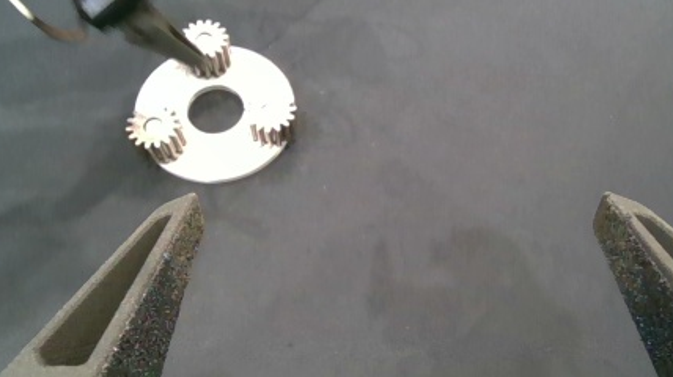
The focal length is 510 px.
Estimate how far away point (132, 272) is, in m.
0.099
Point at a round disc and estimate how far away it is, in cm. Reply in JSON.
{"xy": [224, 156], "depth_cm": 43.2}
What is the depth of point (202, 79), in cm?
45.8
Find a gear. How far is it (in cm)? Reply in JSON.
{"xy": [206, 33], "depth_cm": 44.4}
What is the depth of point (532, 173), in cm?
44.9
